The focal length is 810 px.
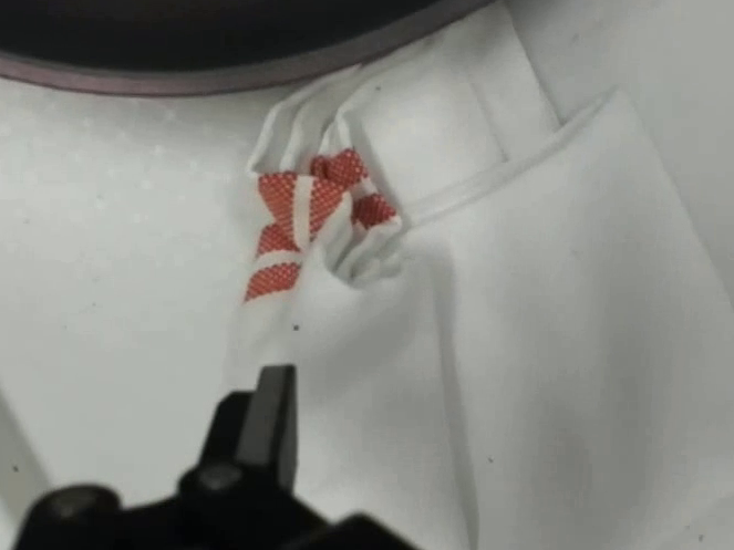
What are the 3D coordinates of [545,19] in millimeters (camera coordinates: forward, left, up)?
(253, -55, 78)

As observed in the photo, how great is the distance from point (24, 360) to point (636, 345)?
0.674 feet

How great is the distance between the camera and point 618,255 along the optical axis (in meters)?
0.263

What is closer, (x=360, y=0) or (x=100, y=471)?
(x=360, y=0)

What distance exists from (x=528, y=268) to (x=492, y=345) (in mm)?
28

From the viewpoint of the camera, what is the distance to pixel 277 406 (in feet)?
0.459

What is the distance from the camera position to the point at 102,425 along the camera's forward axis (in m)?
0.277

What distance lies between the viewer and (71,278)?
268 mm

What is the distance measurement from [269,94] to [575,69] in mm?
95

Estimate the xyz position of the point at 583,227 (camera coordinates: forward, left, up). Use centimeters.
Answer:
(25.9, -6.9, 1.5)

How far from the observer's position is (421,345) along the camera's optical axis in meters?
0.251

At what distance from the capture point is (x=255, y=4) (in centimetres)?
23.8

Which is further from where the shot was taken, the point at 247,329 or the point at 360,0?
the point at 247,329

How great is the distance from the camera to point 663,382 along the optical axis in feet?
0.898

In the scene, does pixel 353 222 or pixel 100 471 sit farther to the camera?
pixel 100 471

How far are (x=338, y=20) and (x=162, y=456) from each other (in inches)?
6.18

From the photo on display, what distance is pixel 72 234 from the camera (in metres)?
0.265

